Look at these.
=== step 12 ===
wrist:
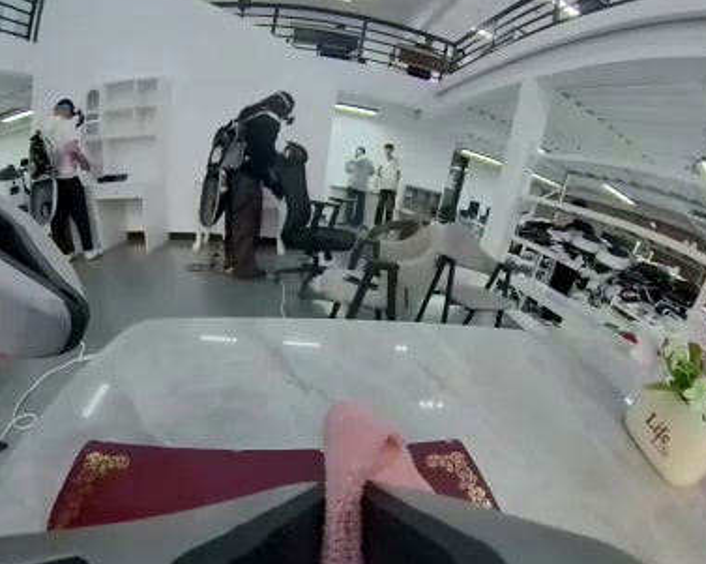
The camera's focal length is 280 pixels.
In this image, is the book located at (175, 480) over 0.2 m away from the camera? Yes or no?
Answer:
No.
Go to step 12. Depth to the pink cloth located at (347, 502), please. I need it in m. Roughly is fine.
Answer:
0.07
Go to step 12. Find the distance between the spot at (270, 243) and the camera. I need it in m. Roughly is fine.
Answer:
3.41
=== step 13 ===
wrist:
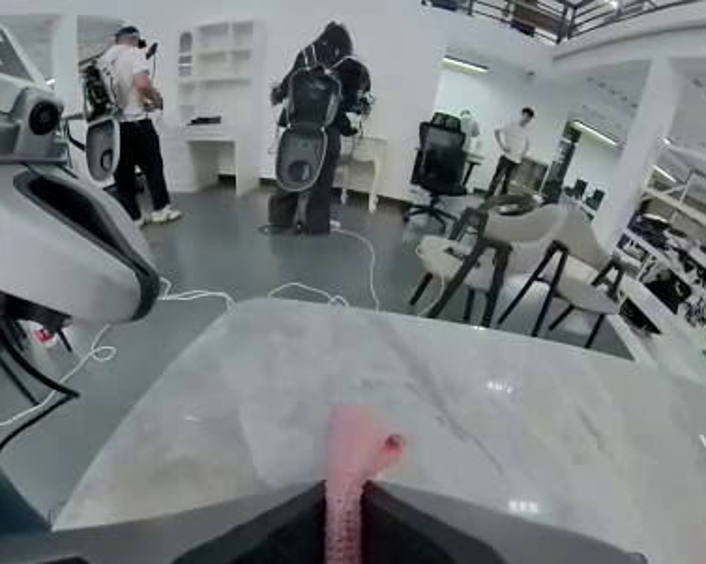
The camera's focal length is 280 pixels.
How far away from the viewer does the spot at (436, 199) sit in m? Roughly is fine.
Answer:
3.15
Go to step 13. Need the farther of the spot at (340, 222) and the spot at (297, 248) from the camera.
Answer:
spot at (340, 222)
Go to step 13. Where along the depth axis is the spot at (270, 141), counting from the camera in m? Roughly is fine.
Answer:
3.19
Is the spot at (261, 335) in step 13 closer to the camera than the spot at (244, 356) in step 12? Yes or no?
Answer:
Yes.
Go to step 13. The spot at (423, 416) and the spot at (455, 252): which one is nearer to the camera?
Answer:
spot at (423, 416)
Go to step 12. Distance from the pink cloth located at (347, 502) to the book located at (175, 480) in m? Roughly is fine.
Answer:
0.09
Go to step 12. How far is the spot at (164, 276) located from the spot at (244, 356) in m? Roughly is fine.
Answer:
2.47
